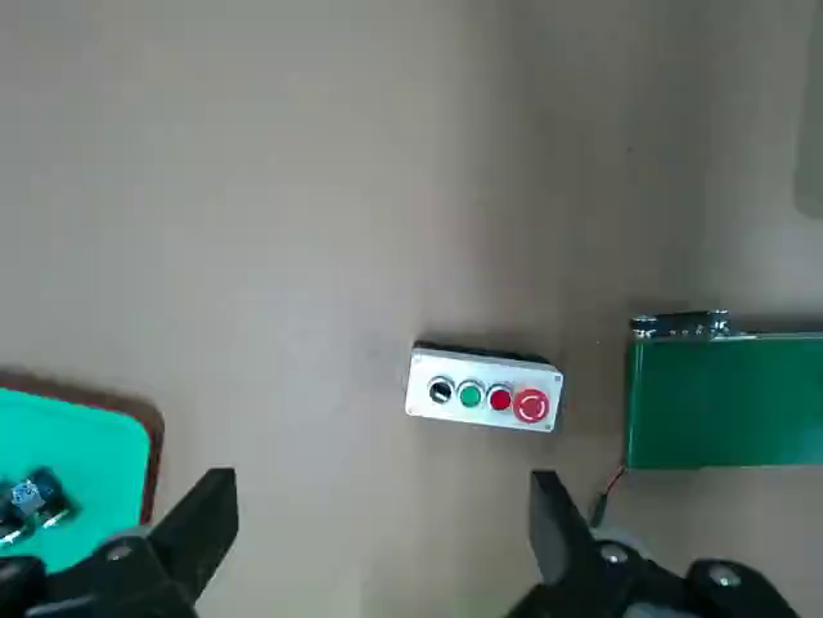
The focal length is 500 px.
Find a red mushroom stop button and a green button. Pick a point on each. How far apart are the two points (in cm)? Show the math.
Red mushroom stop button: at (530, 402), depth ≈ 54.1 cm
Green button: at (470, 393), depth ≈ 54.9 cm
Gap in the image plane ≈ 6.5 cm
Depth gap = 54.9 − 54.1 = 0.8 cm
Straight-line distance = √(gap in the image plane² + depth gap²) = √(6.5² + 0.8²) = 6.5 cm
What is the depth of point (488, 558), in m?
0.668
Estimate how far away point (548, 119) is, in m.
0.570
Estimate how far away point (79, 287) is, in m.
0.604
